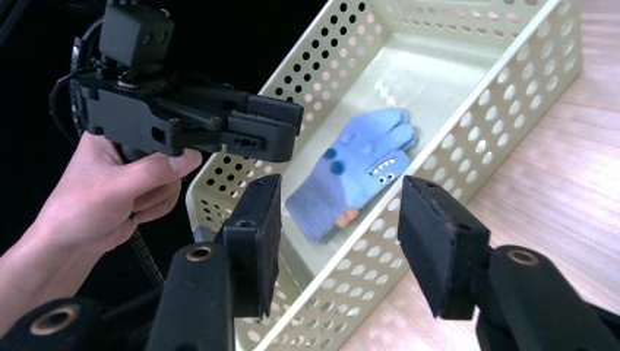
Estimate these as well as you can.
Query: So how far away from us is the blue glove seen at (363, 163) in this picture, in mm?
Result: 269 mm
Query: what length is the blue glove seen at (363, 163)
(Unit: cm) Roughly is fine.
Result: 13 cm
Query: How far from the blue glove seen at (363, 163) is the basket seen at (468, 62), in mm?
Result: 125 mm
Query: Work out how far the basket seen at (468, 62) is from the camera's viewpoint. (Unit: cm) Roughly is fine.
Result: 27 cm
